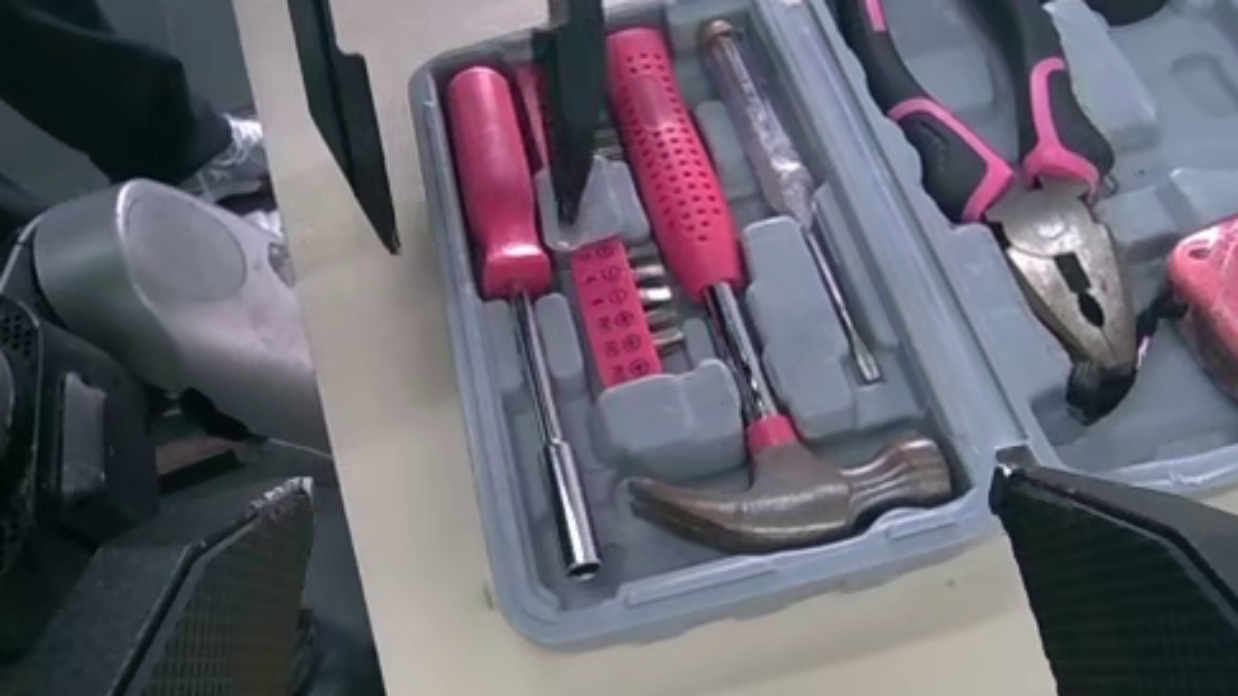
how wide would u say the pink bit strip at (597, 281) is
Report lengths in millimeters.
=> 18 mm.
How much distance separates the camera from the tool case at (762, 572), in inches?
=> 9.0 in.
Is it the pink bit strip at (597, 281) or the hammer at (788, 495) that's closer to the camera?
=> The hammer.
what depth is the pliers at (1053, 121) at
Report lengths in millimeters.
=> 279 mm.
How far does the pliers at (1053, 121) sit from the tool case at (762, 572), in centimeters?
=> 15.6 cm.
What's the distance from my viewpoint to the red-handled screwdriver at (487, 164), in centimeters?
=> 29.9 cm.
